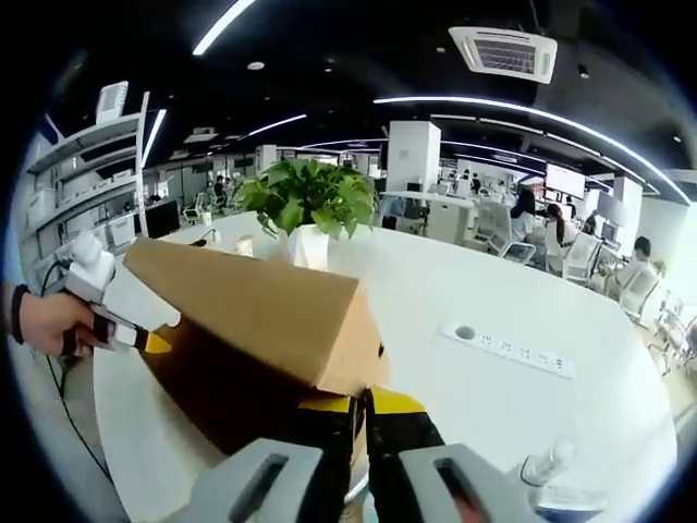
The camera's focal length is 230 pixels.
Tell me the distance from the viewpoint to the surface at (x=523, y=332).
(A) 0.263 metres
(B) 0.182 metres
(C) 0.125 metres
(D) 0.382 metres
(D)
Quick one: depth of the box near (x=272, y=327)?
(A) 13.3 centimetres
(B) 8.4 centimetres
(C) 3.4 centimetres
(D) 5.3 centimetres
(B)
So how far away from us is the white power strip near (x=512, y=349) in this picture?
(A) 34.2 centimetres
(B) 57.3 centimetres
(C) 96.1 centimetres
(A)
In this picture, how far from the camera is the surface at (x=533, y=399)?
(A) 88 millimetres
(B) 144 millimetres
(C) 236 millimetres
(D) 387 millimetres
(C)
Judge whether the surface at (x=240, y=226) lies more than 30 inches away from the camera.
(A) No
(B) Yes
(B)
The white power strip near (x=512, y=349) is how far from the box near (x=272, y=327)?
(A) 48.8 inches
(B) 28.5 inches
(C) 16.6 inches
(C)
